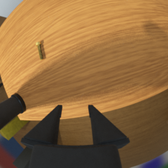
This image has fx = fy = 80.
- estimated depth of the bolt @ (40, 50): 17.8 centimeters.
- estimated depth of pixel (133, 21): 13.5 centimeters.
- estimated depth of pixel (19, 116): 29.0 centimeters.
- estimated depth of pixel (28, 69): 20.9 centimeters.
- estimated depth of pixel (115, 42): 16.0 centimeters.
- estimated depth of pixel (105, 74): 18.3 centimeters.
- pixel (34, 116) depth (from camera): 26.3 centimeters.
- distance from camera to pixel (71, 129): 134.6 centimeters.
